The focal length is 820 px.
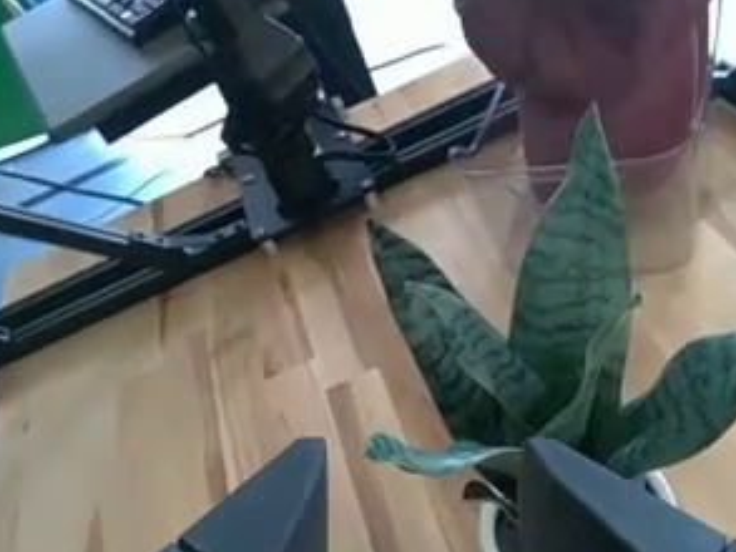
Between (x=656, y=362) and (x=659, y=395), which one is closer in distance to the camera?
(x=659, y=395)

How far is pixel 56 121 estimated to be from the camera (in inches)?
42.86

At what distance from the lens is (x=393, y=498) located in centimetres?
52.6

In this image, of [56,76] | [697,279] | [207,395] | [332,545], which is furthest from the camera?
[56,76]

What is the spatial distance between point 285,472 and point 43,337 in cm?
79.0

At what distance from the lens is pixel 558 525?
0.09m

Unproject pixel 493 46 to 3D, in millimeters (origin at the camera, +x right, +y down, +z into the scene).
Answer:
(96, -175, 638)

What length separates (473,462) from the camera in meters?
0.28

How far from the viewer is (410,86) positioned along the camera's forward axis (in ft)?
3.09

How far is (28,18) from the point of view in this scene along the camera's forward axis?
156.1 cm

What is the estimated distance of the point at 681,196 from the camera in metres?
0.59

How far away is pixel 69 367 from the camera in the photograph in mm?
772

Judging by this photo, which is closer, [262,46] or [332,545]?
[332,545]

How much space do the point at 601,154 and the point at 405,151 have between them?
476mm

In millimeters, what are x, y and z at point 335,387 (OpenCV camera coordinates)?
(-25, 87, 623)

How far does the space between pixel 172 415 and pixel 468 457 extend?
0.44m

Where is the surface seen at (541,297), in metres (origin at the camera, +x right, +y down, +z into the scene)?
(0.076, 0.010, 0.357)

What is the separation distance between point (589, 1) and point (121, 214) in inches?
22.97

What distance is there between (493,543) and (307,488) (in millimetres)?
336

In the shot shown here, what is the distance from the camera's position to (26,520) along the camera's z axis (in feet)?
2.07

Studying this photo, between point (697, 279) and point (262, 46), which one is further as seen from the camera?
point (262, 46)

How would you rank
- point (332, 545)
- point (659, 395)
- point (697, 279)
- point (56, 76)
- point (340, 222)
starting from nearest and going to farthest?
1. point (659, 395)
2. point (332, 545)
3. point (697, 279)
4. point (340, 222)
5. point (56, 76)

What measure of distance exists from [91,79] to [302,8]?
313 millimetres
